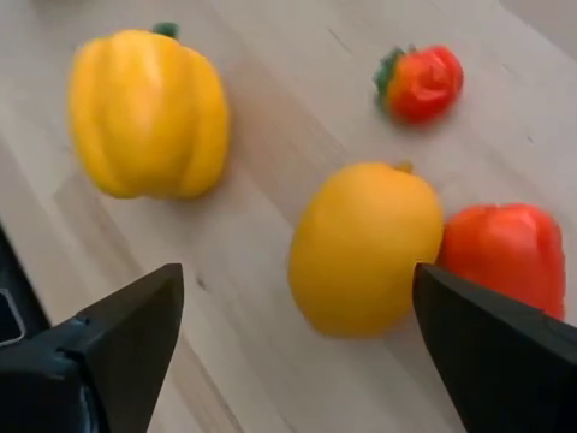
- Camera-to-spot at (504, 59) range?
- About 7.1 inches.
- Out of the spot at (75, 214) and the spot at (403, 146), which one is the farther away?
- The spot at (75, 214).
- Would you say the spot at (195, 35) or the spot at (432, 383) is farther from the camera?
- The spot at (195, 35).
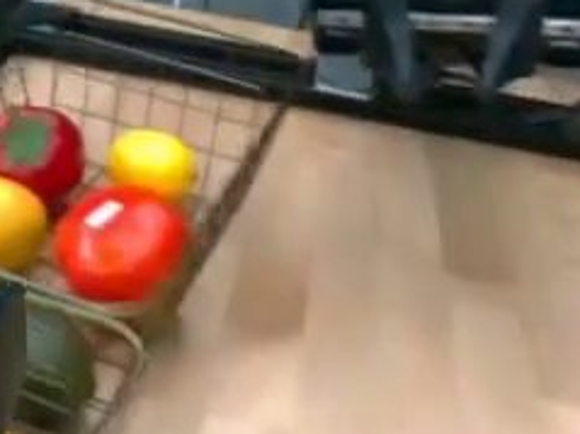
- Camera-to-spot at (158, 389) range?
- About 16.7 inches.
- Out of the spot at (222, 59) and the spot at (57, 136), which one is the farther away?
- The spot at (222, 59).
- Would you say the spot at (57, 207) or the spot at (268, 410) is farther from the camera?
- The spot at (57, 207).
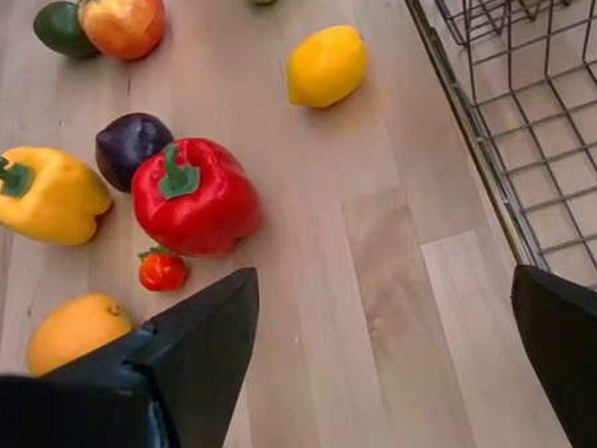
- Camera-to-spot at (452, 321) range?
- About 10.4 inches.
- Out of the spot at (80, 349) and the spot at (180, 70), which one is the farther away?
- The spot at (180, 70).
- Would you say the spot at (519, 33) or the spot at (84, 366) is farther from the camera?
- The spot at (519, 33).
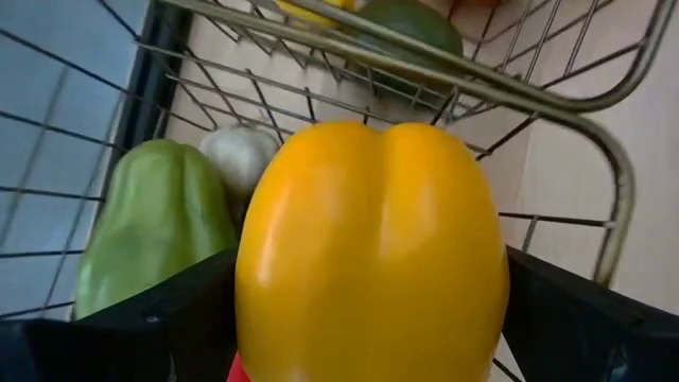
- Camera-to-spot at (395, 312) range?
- About 3.0 inches.
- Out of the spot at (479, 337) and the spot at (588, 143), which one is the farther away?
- The spot at (588, 143).
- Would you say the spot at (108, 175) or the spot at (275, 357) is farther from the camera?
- The spot at (108, 175).
